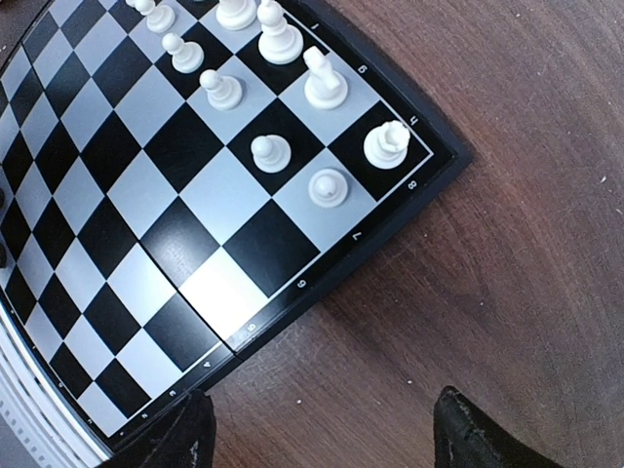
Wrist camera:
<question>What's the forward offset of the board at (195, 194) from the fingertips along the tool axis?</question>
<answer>About 0.074 metres.</answer>
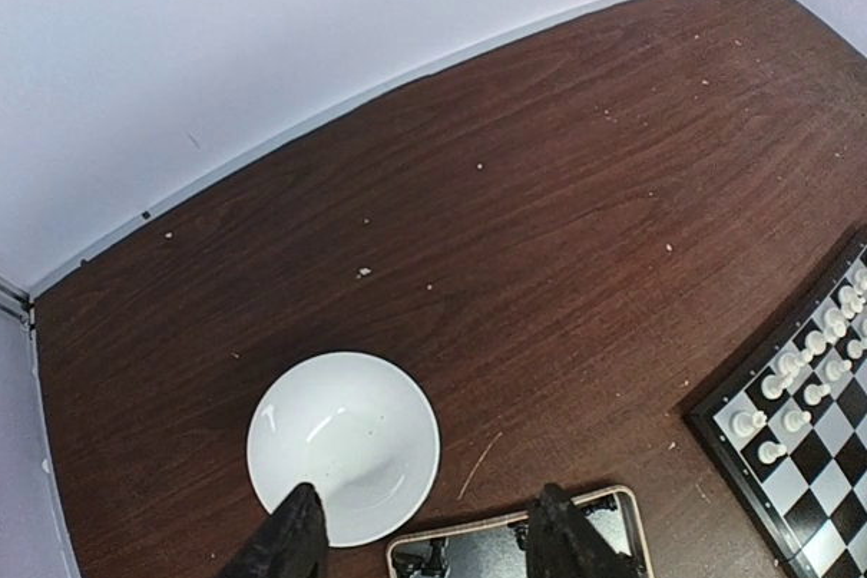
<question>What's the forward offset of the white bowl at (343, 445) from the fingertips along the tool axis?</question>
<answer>About 0.170 metres.</answer>
